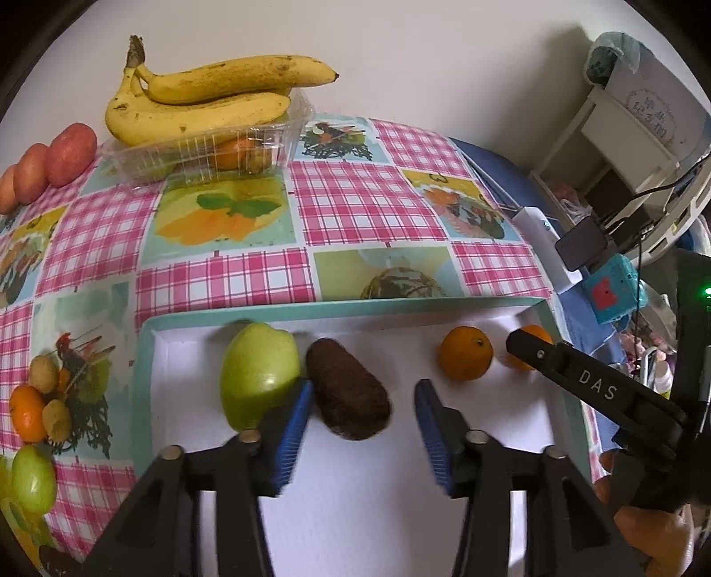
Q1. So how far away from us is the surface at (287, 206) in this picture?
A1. Its depth is about 195 millimeters.

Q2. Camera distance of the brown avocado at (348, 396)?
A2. It's roughly 116 millimeters from the lens.

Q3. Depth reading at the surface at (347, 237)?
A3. It's about 194 millimeters away.

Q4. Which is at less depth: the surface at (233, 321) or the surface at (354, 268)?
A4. The surface at (233, 321) is the nearer one.

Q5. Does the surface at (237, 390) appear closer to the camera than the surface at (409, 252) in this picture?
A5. yes

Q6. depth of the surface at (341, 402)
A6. Depth: 114 millimeters.

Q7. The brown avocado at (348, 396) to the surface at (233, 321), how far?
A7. Around 69 millimeters.

